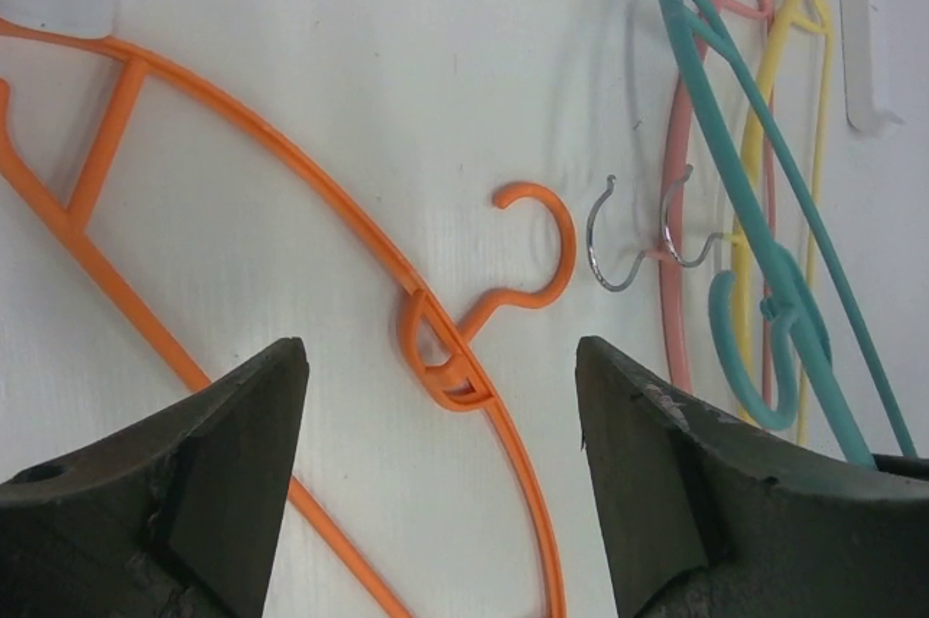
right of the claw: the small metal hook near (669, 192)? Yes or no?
yes
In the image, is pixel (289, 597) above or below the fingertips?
below
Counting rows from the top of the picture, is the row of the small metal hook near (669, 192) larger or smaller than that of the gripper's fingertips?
smaller
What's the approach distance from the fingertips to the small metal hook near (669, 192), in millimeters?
178
